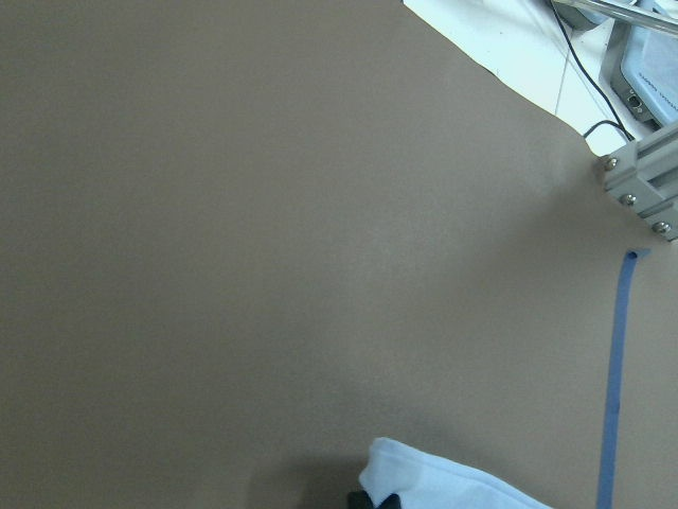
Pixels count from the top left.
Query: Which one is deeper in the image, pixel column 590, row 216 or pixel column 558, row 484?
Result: pixel column 590, row 216
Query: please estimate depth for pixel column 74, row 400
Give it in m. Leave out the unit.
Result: 0.153
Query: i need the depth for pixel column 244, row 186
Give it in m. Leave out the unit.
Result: 0.207
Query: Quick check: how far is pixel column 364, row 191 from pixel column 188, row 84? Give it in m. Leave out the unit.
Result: 0.092
